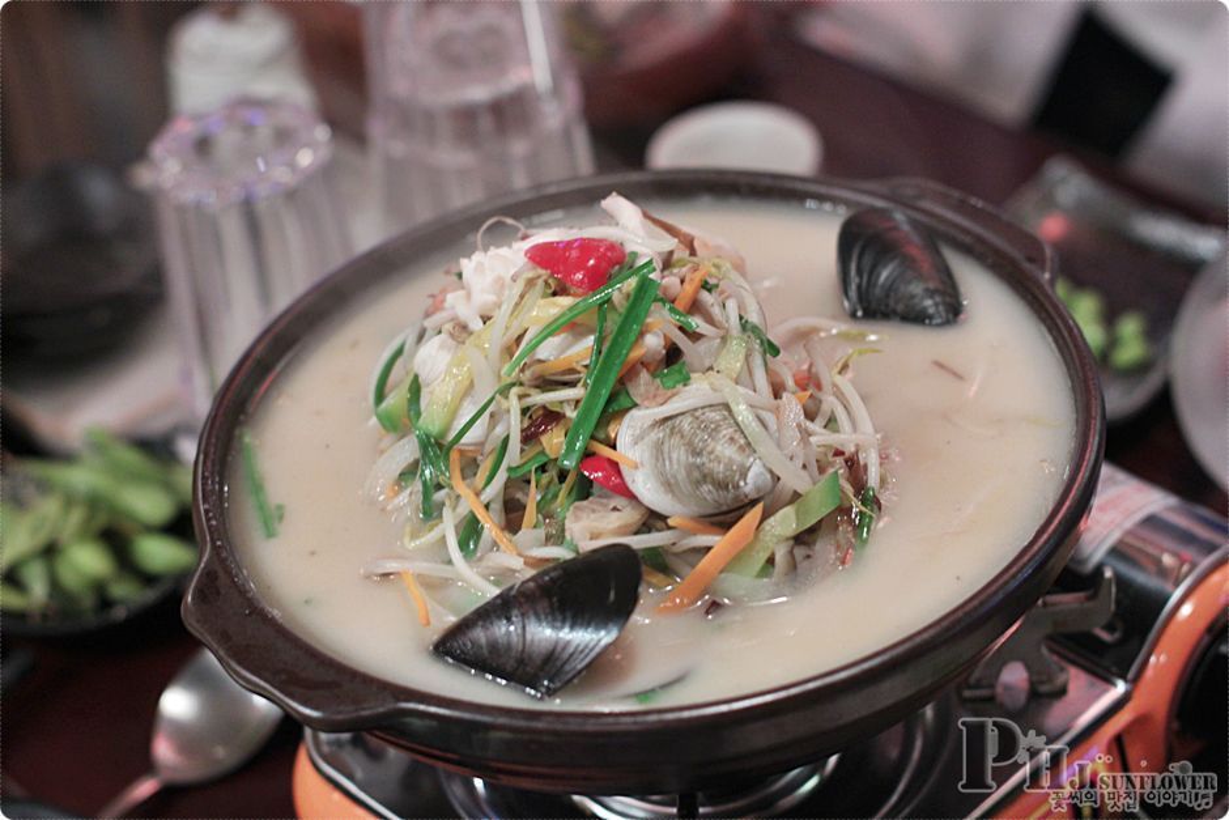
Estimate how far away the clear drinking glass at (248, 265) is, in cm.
89.7
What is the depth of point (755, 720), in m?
0.523
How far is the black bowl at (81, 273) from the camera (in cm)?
101.6
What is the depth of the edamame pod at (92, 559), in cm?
82.8
